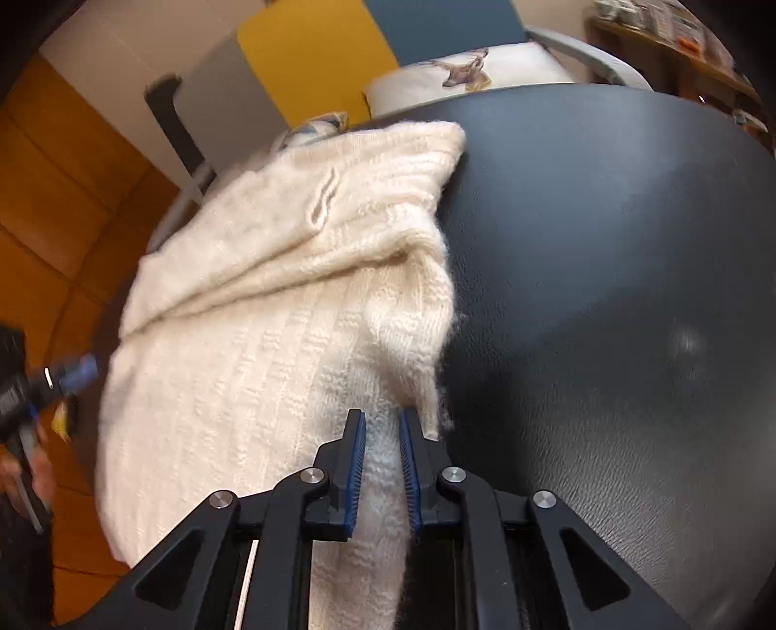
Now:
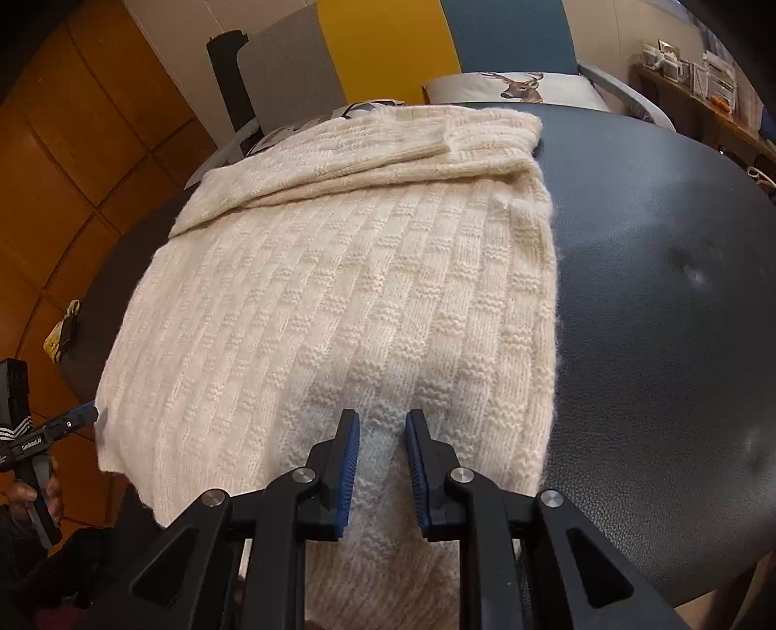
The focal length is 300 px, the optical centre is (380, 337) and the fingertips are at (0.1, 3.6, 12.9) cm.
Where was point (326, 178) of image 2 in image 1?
[209, 288]
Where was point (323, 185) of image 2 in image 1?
[208, 298]
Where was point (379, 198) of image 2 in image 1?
[254, 317]
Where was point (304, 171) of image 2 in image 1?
[192, 279]
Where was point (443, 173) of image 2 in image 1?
[308, 274]
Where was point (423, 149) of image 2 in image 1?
[287, 237]
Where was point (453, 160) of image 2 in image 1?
[320, 250]
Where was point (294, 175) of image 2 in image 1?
[186, 284]
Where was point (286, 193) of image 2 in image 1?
[184, 307]
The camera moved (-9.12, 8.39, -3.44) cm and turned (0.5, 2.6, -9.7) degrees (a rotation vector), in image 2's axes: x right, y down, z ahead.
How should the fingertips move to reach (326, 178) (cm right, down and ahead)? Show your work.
Match in image 1: (209, 288)
Lens distortion: too large to triangulate
Estimated depth ~ 24.3 cm
Right of the camera ~ -5.0 cm
Down from the camera ~ -14.6 cm
From the fingertips = (right, down, depth) - fingertips = (-5.0, -14.6, 24.3) - (0.1, 3.6, 12.9) = (-5.1, -18.2, 11.4) cm
Between the fingers? no
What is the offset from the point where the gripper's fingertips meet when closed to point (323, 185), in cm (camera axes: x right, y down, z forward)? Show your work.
Match in image 1: (208, 298)
Lens distortion: too large to triangulate
Estimated depth ~ 24.4 cm
Right of the camera ~ -5.2 cm
Down from the camera ~ -13.8 cm
From the fingertips = (right, down, depth) - fingertips = (-5.2, -13.8, 24.4) - (0.1, 3.6, 12.9) = (-5.3, -17.4, 11.5) cm
Between the fingers? no
